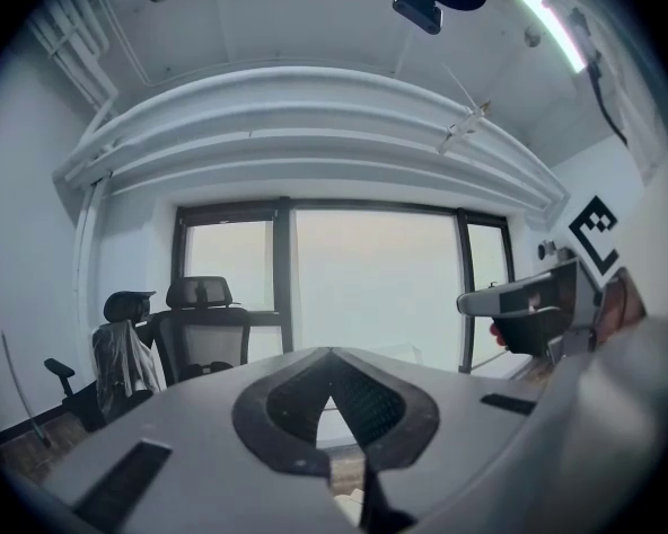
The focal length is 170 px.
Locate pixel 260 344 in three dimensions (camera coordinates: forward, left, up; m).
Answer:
(1.178, 0.561, -0.598)

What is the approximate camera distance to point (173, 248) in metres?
1.07

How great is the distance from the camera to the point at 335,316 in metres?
1.31

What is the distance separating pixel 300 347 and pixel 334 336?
0.28m

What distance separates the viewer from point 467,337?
4.608ft

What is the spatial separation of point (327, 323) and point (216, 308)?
2.625 ft

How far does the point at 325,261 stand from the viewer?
4.367 ft

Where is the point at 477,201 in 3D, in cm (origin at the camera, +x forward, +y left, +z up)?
(129.5, -138.5, 62.0)

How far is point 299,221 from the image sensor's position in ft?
4.36

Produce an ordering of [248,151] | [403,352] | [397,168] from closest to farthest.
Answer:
[248,151], [397,168], [403,352]

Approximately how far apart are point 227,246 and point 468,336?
2361 millimetres

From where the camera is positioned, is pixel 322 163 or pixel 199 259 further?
pixel 199 259

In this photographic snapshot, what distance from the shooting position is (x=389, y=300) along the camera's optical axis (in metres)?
1.38

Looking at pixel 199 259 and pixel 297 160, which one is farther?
pixel 199 259

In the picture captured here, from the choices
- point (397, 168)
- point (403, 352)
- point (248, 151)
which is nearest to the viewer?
point (248, 151)

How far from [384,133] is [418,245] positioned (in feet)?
3.22

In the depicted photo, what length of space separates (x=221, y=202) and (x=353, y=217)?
1122mm

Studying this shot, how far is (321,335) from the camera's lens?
50.36 inches

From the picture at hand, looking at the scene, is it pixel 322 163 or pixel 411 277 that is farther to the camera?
pixel 411 277

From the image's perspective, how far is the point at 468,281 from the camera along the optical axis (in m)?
1.45

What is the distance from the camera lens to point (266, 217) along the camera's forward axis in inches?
48.81

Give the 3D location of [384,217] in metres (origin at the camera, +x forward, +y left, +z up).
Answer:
(1.444, -0.447, 0.434)

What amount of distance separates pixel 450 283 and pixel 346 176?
1379 mm
